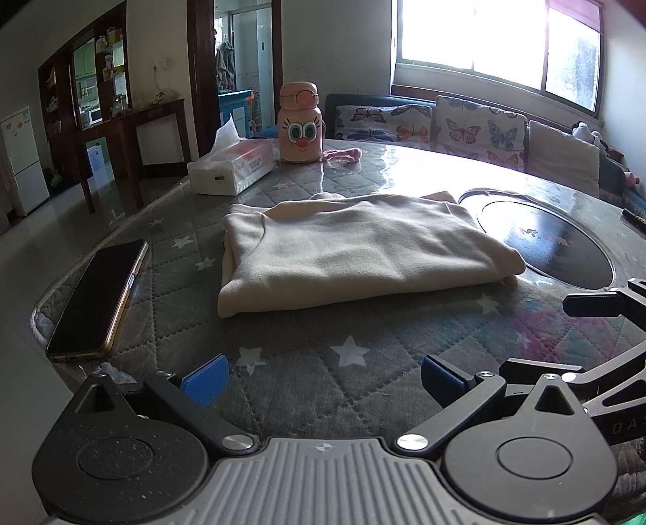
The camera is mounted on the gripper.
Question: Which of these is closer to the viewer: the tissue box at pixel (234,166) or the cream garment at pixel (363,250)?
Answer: the cream garment

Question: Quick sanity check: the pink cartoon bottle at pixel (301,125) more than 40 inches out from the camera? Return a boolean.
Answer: false

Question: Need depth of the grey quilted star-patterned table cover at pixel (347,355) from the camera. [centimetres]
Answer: roughly 19.8 centimetres

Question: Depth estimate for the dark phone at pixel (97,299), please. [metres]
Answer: roughly 0.222 metres

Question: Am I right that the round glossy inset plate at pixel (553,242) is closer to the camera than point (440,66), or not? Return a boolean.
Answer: true

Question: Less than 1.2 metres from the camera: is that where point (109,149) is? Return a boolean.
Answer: false

